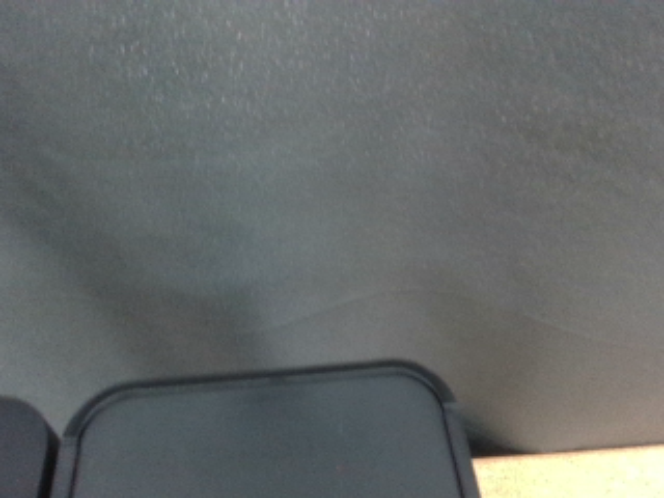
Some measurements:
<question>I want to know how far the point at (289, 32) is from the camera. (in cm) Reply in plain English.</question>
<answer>I'd say 21.9 cm.</answer>
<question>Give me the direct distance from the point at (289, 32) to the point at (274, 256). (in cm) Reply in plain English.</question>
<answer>Roughly 12.2 cm in a straight line.</answer>
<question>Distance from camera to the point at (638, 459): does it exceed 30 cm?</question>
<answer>Yes.</answer>
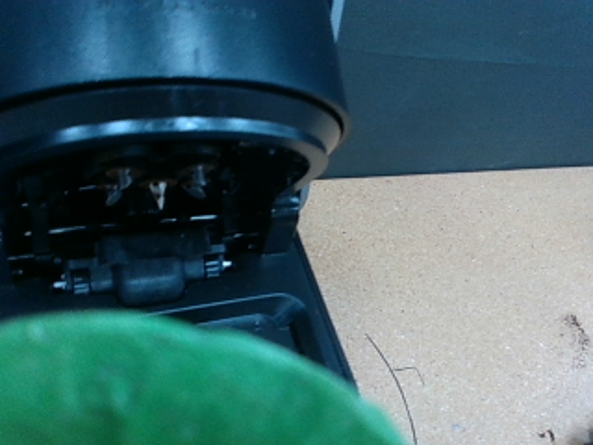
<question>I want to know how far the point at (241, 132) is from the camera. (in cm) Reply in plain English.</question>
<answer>I'd say 11.8 cm.</answer>
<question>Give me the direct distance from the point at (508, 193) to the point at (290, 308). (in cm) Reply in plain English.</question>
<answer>Roughly 56.6 cm in a straight line.</answer>
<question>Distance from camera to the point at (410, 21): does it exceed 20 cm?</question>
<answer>Yes.</answer>
